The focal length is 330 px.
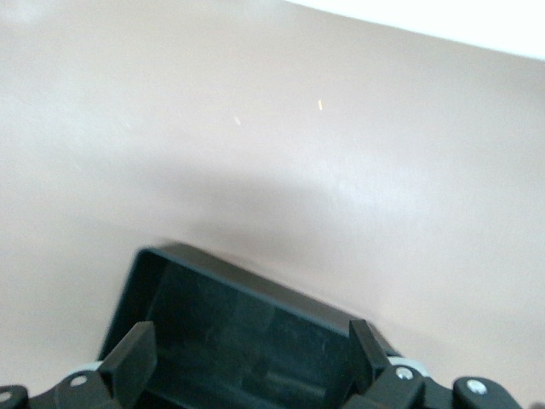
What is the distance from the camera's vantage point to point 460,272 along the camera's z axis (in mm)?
437

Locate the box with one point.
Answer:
[247, 286]

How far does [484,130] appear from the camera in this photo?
1.399 feet

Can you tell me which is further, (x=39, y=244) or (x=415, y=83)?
(x=39, y=244)

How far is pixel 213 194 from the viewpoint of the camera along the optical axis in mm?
462

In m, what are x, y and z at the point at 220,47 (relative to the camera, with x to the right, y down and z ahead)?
(-0.075, -0.219, 0.452)

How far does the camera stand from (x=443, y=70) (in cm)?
42.7

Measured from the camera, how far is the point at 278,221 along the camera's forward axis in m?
0.456

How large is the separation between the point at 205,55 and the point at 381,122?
0.258 meters

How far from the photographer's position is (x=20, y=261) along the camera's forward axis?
0.493m

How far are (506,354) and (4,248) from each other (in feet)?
2.404

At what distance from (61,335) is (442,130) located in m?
0.619

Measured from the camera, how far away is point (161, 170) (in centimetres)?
46.7

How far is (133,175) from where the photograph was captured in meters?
0.471

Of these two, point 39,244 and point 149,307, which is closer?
point 149,307

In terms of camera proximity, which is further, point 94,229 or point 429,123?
point 94,229

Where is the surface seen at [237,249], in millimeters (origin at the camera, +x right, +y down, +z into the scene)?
(-53, 61, 463)

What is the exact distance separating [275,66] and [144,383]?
0.412 meters
